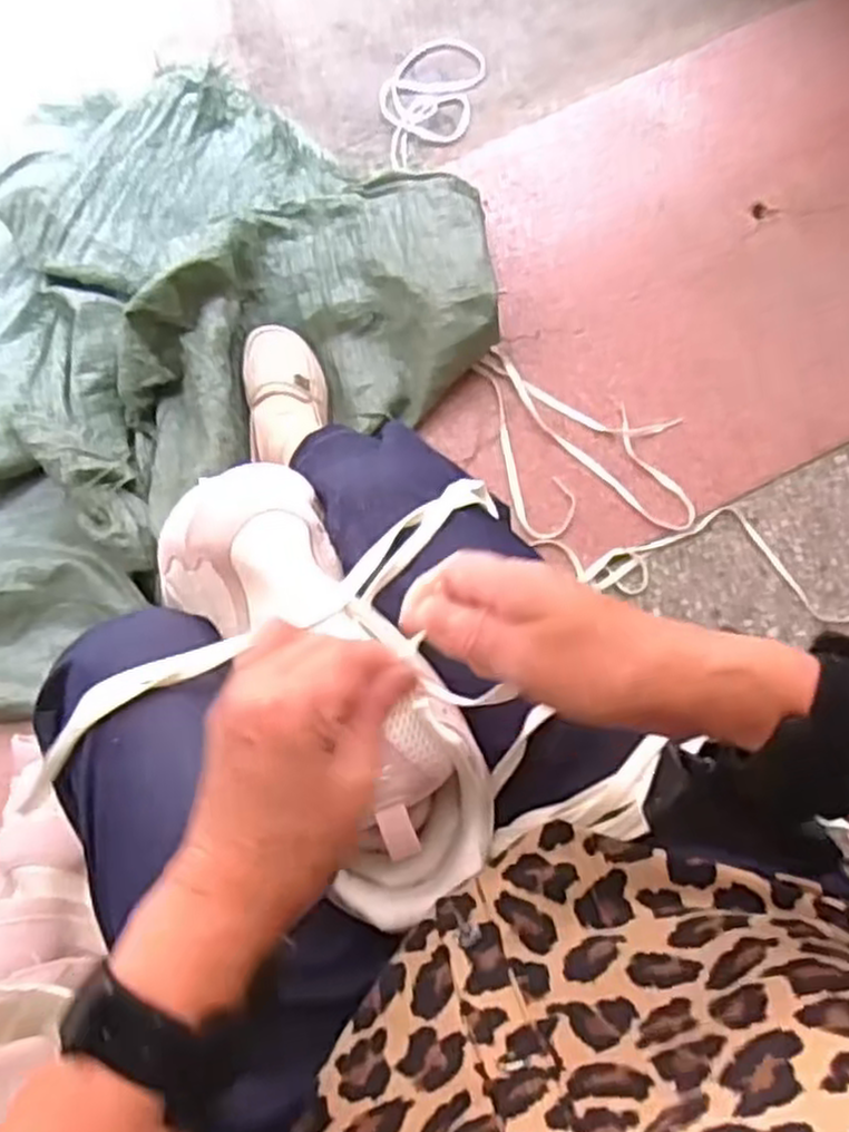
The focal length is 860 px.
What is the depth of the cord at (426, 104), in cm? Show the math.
Edges: (446, 37), (401, 171)
Physical span ~ 17.0 cm
Apparent span = sqrt((446 - 401)**2 + (171 - 37)**2) = 141 px
Distance = focal length * physical span / apparent span = 860 * 17.0 / 141 = 103.7 cm
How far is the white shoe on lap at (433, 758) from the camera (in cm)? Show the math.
Edges: (208, 479), (445, 896)
Physical span ~ 26.6 cm
Apparent span = sqrt((445 - 208)**2 + (896 - 479)**2) = 480 px
Distance = focal length * physical span / apparent span = 860 * 26.6 / 480 = 47.7 cm
